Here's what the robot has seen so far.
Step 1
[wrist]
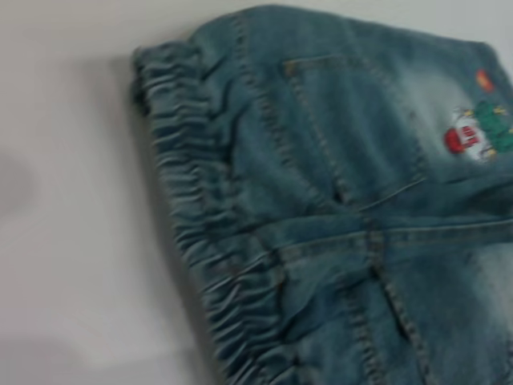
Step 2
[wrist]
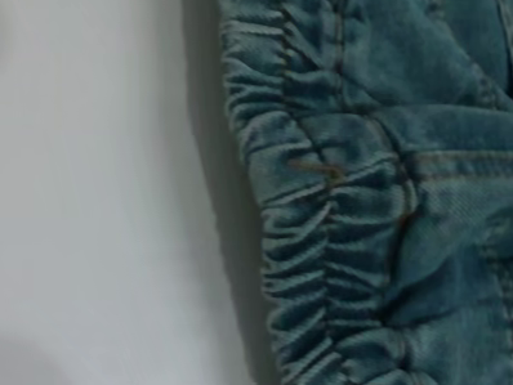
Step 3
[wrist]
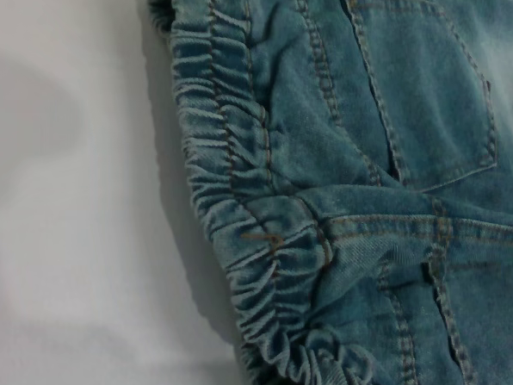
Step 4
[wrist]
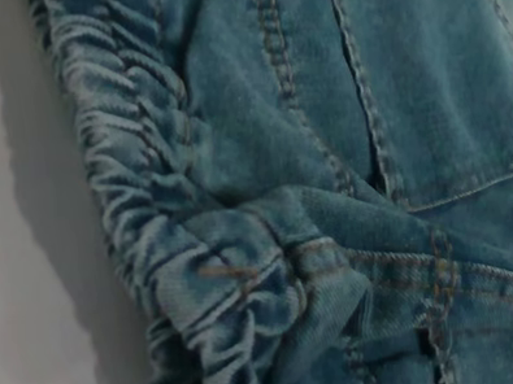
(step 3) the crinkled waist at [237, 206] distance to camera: 230 mm
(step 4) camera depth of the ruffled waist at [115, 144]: 221 mm
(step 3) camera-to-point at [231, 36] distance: 261 mm
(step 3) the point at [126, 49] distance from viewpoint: 245 mm
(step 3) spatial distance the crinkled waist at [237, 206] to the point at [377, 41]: 181 mm
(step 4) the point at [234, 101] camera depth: 257 mm
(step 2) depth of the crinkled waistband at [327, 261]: 242 mm
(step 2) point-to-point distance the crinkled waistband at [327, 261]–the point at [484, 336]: 80 mm
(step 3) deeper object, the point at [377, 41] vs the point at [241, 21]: The point at [377, 41]
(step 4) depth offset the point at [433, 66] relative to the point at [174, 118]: 123 mm
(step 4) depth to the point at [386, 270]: 257 mm
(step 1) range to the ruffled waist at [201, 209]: 292 mm
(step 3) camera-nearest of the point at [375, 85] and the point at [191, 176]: The point at [191, 176]
